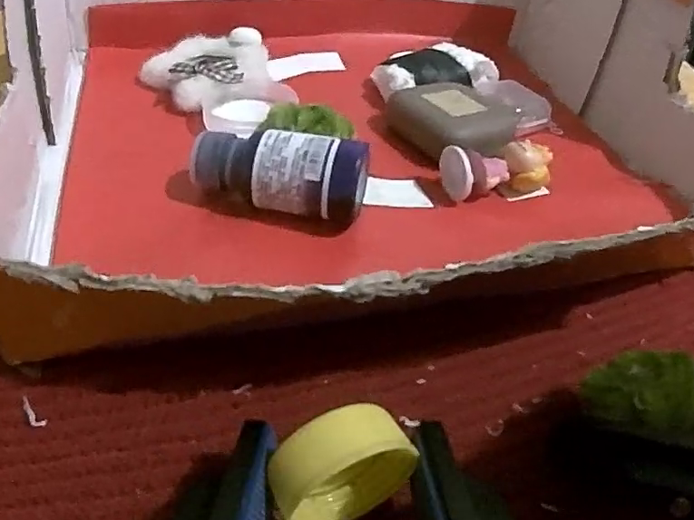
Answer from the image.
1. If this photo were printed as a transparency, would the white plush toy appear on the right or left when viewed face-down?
right
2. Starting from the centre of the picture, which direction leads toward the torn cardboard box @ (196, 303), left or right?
left
